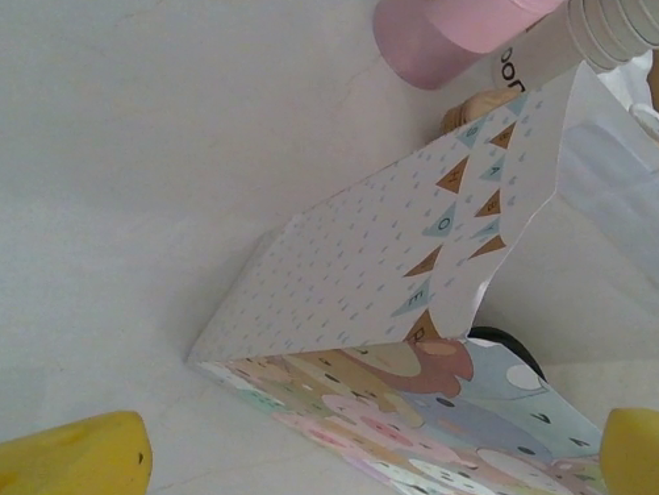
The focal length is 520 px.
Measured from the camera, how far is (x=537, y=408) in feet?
0.435

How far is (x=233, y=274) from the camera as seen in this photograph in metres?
0.372

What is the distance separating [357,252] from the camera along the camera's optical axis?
20.7 cm

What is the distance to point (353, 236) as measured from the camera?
8.81 inches

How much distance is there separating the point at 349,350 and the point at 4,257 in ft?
0.799

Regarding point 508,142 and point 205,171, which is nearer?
point 508,142

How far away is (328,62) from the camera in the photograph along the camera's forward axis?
17.97 inches

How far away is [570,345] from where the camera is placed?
1.062 feet

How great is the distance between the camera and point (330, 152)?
43.7cm

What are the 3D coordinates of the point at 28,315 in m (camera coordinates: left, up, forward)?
(0.172, -0.039, 0.307)

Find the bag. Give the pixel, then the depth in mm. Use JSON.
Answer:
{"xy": [391, 310], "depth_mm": 153}

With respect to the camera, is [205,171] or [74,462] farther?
[205,171]

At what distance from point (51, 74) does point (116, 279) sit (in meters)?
0.139

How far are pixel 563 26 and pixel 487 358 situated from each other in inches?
18.55

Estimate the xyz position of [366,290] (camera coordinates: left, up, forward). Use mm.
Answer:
(-13, -15, 177)

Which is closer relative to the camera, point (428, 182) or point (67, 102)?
point (428, 182)

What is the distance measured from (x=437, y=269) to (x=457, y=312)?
0.025m

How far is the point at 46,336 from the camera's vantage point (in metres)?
0.309
